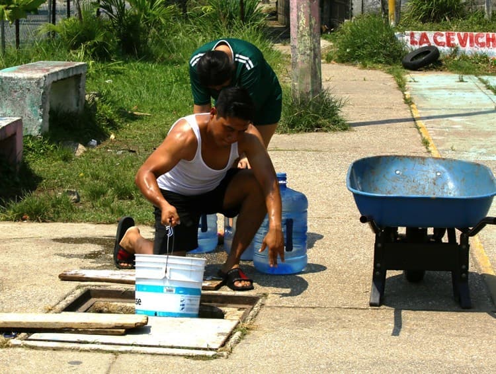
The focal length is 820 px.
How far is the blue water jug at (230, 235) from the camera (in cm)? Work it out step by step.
Edges: (225, 217), (251, 260)
True size: about 36.7 cm
Apparent size = sqrt((251 - 225)^2 + (260 - 217)^2) = 50 px
Depth = focal length * true size / apparent size = 820 * 36.7 / 50 = 601.9 cm
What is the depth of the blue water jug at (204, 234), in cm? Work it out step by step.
Edges: (213, 214), (201, 254)
True size: about 30.6 cm
Apparent size = sqrt((213 - 201)^2 + (254 - 214)^2) = 42 px
Depth = focal length * true size / apparent size = 820 * 30.6 / 42 = 597.4 cm
